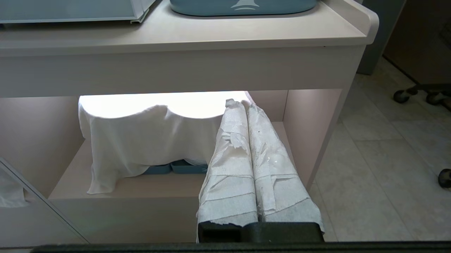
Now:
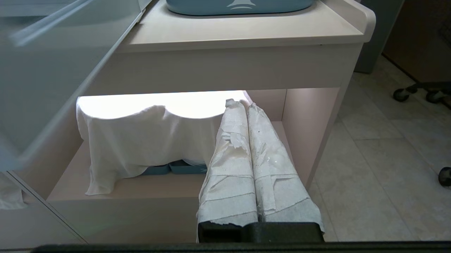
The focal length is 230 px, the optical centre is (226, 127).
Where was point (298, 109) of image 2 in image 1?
[299, 110]
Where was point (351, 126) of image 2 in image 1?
[351, 127]
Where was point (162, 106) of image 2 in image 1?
[165, 106]
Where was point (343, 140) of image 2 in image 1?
[343, 140]
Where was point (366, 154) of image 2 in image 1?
[366, 155]
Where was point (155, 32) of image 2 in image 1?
[158, 32]
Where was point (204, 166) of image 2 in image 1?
[205, 165]
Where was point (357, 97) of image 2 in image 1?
[358, 98]
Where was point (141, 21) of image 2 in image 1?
[145, 21]
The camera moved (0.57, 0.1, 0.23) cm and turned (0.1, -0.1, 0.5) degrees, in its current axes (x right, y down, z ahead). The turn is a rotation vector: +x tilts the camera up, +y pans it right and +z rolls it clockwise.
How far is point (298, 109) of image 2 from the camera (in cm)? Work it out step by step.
Match in image 1: (299, 110)
Lens distortion: small
With the camera's turn undone = (299, 110) rotated by (-0.1, 0.1, -0.5) degrees = (299, 110)
Parallax in x = 299 - 298 = 1 px, too small to triangulate
Depth by eye ≈ 73.5 cm
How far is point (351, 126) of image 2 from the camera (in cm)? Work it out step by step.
Match in image 1: (351, 127)
Lens distortion: small
With the camera's turn undone = (351, 127) rotated by (-0.1, 0.1, -0.5) degrees = (352, 126)
Parallax in x = 352 - 351 = 1 px, too small to triangulate
Depth by eye ≈ 150.1 cm
